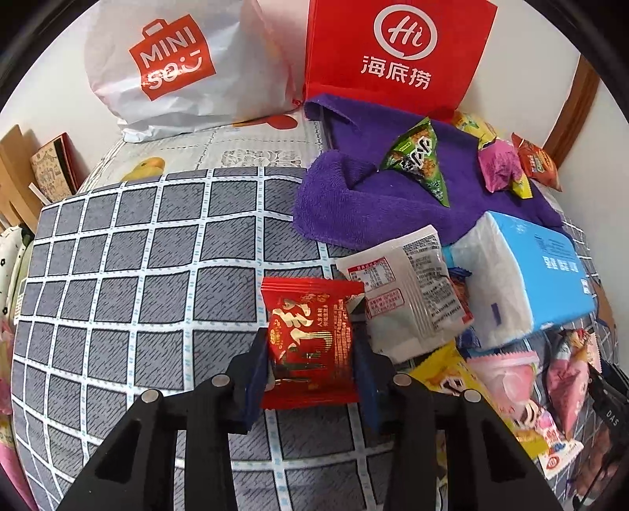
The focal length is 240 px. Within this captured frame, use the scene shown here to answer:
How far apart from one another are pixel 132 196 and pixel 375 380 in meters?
0.216

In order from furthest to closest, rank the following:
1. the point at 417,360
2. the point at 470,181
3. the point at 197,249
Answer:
the point at 470,181
the point at 197,249
the point at 417,360

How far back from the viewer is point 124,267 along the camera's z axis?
0.135 m

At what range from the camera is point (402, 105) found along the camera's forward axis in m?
0.254

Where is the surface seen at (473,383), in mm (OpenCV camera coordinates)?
(82, 55, 91)

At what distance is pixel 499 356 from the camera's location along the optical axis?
10.9 centimetres

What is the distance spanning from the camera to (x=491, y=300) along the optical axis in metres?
0.125

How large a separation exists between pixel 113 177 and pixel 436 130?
1.371ft

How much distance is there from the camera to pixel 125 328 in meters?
0.116

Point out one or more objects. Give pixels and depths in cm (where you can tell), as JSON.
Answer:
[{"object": "tissue pack", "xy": [527, 271]}, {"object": "bed", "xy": [130, 251], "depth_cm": 14.1}, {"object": "red snack packet", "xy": [310, 342], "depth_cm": 10.7}]

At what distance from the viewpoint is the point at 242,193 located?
172 millimetres

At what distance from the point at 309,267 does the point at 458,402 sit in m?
0.114

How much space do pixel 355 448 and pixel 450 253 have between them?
0.513 feet

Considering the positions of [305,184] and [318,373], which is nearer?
[318,373]

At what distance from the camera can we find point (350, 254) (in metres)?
0.159

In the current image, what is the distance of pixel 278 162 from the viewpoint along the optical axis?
0.210 m

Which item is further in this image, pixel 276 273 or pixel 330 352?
pixel 276 273

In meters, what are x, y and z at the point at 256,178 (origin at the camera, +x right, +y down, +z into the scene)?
(-0.043, -0.076, 0.180)
